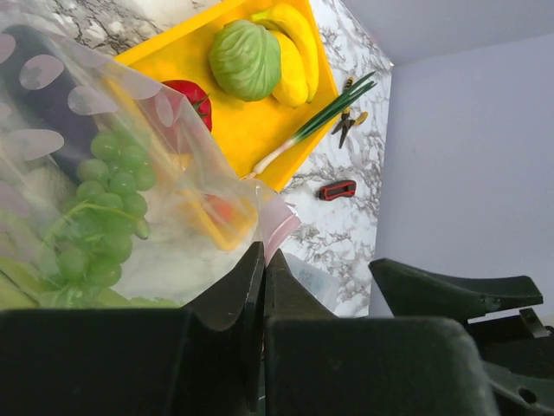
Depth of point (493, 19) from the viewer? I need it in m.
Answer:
~0.745 m
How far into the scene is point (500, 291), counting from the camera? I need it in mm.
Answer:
~235 mm
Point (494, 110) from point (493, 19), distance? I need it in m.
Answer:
~0.201 m
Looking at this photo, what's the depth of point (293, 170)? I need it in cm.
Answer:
~51.9 cm
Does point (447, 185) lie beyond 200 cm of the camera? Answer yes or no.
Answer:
No
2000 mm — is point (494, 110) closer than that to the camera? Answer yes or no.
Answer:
Yes
